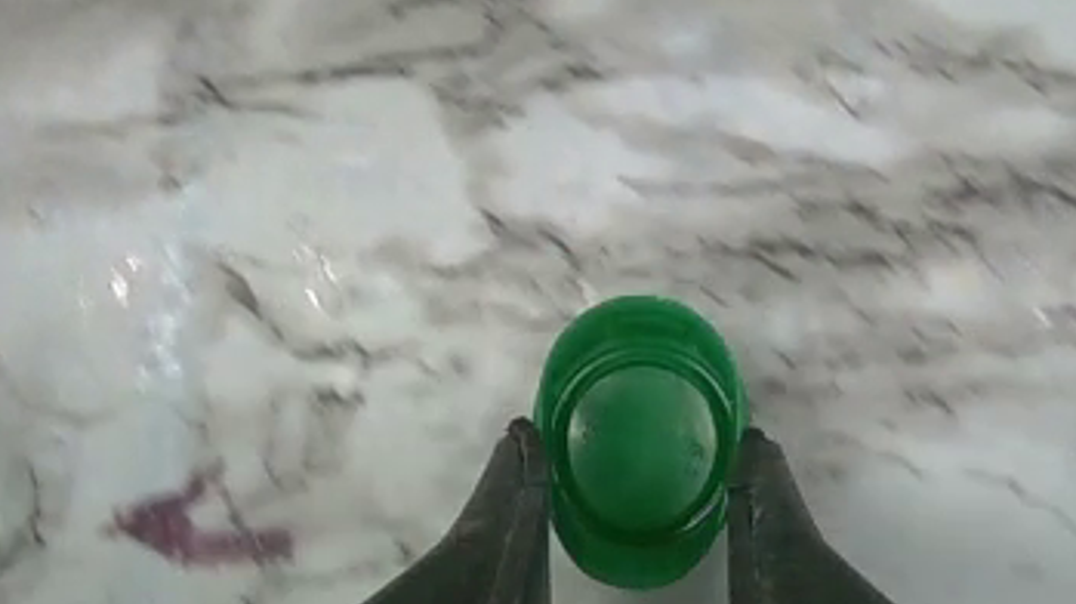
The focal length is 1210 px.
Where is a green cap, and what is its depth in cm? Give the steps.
Location: (642, 402)
Edge pixels: (604, 579), (666, 299)
Size in pixels = sqrt((666 - 604)**2 + (579 - 299)**2) = 287 px
Real size ~ 3.4 cm
Depth = focal length * real size / size in pixels = 1210 * 3.4 / 287 = 14.3 cm
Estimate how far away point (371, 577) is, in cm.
17.0
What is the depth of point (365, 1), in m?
0.18
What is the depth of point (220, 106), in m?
0.18
